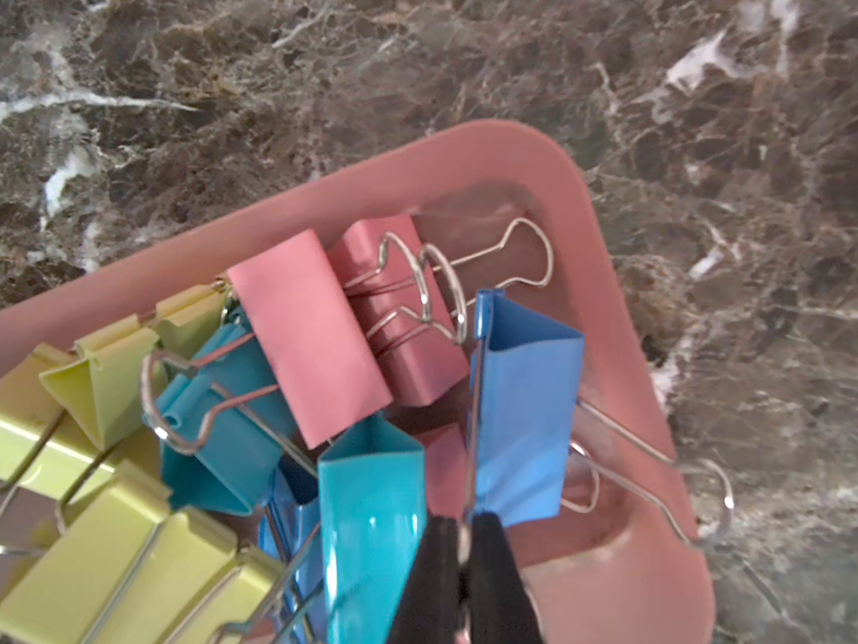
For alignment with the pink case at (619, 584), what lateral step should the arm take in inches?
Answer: Measured sideways from the fingers, the position of the pink case at (619, 584) is 2.0 inches to the right.
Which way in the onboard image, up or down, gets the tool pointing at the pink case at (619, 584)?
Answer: To point straight at the pink case at (619, 584), the robot's hand shifts in its camera picture down.
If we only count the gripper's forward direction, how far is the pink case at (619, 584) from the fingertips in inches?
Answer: The approach-axis offset between the TCP and the pink case at (619, 584) is 1.2 inches.
